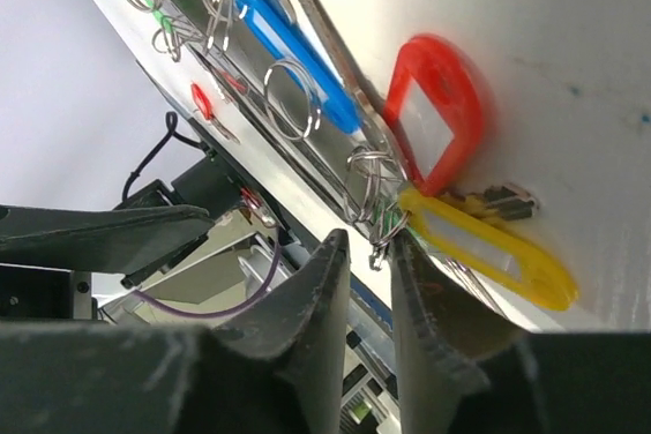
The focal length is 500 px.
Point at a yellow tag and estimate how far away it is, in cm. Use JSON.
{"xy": [511, 259], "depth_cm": 10.8}
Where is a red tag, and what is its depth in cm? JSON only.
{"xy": [433, 109], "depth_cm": 9.9}
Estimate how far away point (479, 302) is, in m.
0.089
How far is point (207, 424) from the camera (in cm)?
3.3
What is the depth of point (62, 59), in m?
0.672
